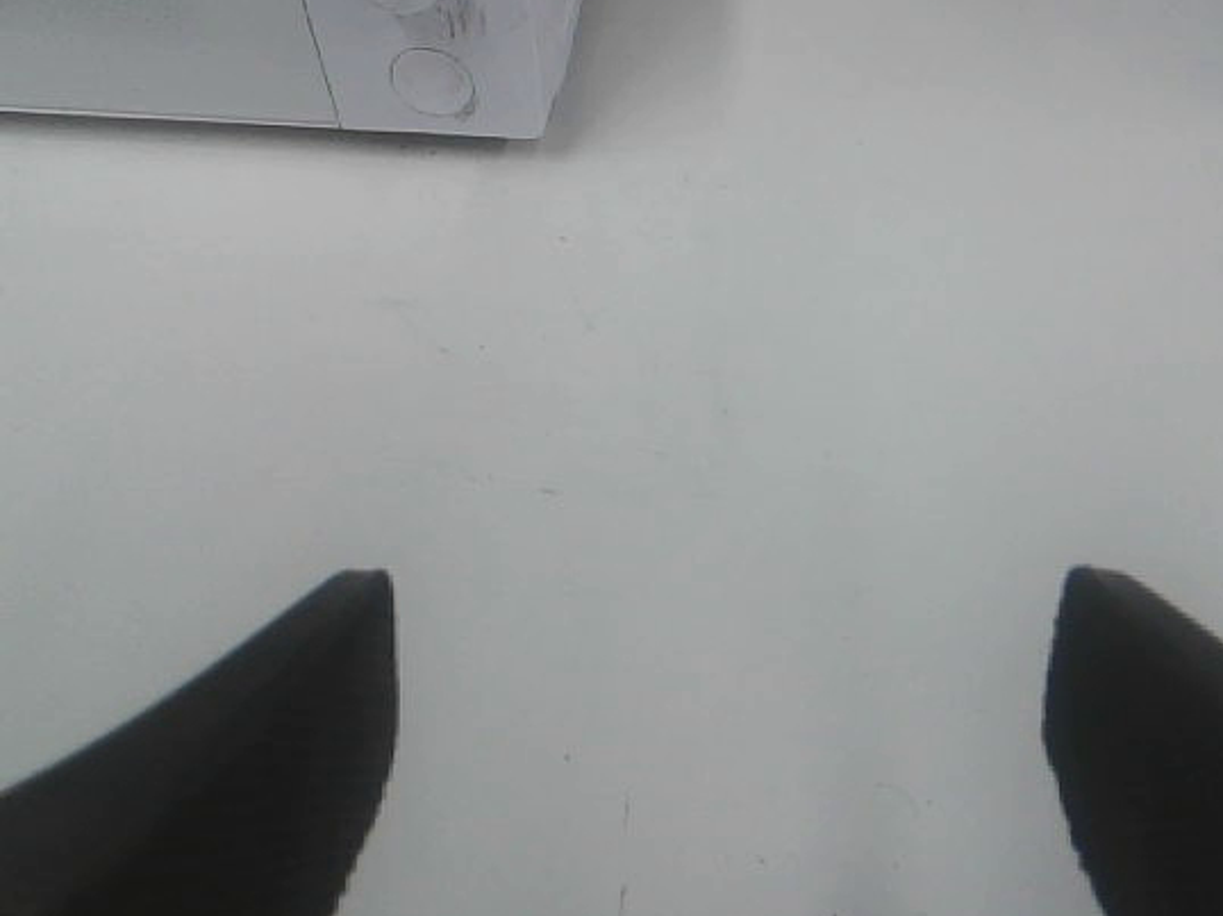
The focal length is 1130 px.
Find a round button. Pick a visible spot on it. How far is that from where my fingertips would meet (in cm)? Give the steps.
Where the fingertips would meet: at (729, 652), depth ≈ 12.0 cm
Round button: at (433, 80), depth ≈ 49.4 cm
Forward = object depth - fingertip depth = 49.4 - 12.0 = 37.4 cm
Right of the fingertips ≈ -12.8 cm
Down from the fingertips ≈ -15.1 cm
Total distance = √(forward² + right² + down²) = √(37.4² + (-12.8)² + (-15.1)²) = 42.3 cm
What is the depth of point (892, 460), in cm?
43.1
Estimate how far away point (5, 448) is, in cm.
42.5
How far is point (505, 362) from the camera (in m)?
0.456
